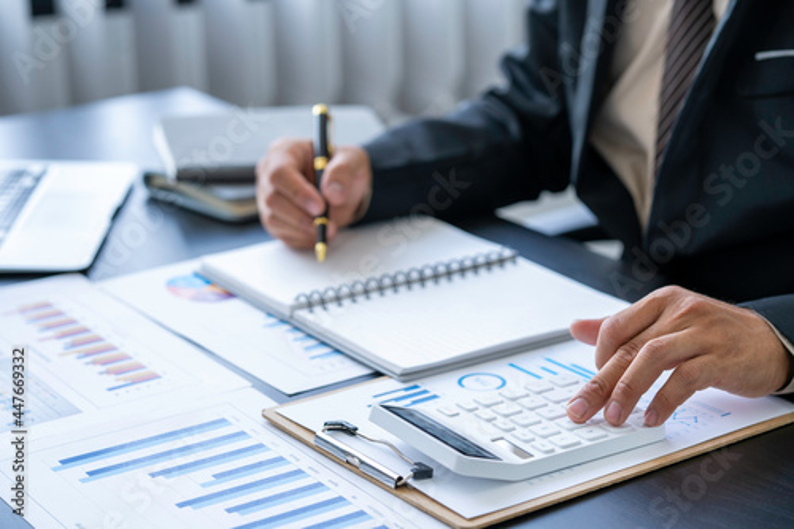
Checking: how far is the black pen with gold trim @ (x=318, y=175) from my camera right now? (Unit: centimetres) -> It's about 149.6 centimetres away.
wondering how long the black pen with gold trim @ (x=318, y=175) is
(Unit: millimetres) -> 136 millimetres end to end.
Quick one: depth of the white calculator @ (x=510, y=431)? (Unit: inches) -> Somewhere near 44.0 inches.
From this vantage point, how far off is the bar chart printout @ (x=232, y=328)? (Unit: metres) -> Looks like 1.314 metres.
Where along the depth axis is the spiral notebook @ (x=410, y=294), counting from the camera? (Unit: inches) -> About 53.5 inches.
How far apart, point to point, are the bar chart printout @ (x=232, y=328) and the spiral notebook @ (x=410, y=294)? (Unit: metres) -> roughly 0.146 metres
